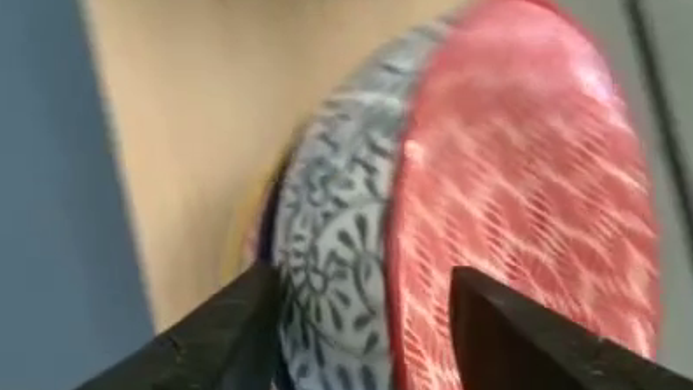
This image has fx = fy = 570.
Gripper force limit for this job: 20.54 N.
Q: How far does the spot at 303,296 sit from the grey-blue patterned bowl @ 333,277? In cm, please.
A: 0.8 cm.
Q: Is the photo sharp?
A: No, the photo is rather blurry, especially in the background.
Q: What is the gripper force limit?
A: 20.54 N
Q: Estimate the distance from the camera to the spot at 289,107. In cm, please.
A: 19.6 cm.
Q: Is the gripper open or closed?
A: Open, fingers apart
Q: Identify the one closer to the camera: the grey-blue patterned bowl @ 333,277 or the spot at 223,200.
A: The grey-blue patterned bowl @ 333,277.
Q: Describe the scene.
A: Two dark gripper fingers reach in from the bottom, on either side of the edge of a round, bowl-like dish. The dish has a shiny red patterned face and a pale side with dark floral designs. Behind it are a tan surface, a blue-grey area on the left and a grey area on the right.
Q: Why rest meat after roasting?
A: Resting helps the meat hold on to its juices when it is sliced.
